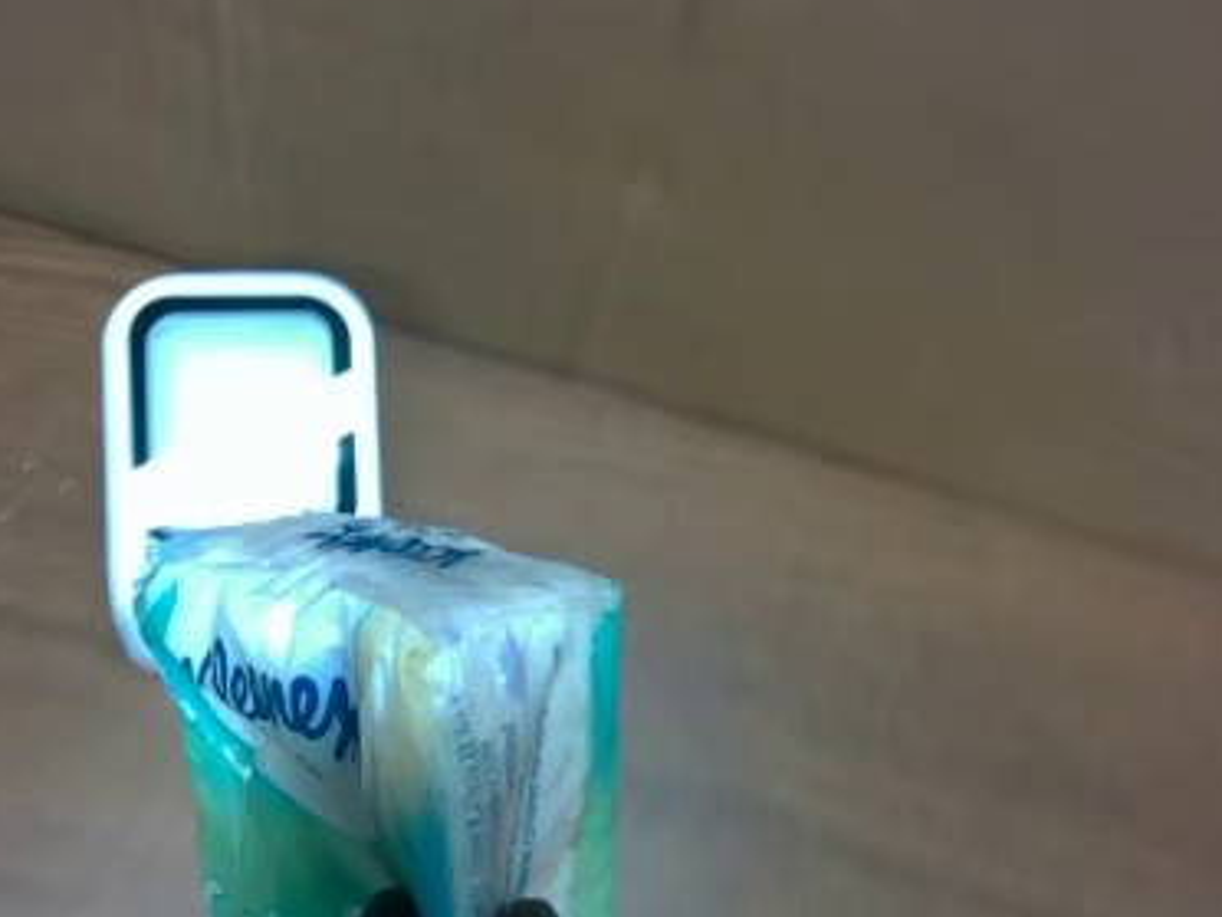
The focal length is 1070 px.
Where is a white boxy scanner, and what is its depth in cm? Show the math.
Pixel: (244, 402)
Endpoints: (101, 474), (380, 462)
Span in pixels = sqrt((380 - 101)**2 + (474 - 462)**2) = 279 px
True span ~ 8.9 cm
Distance from the camera = focal length * true span / span in pixels = 1070 * 8.9 / 279 = 34.1 cm
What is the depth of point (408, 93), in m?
0.345
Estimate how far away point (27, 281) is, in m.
0.446
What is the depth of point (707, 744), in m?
0.405
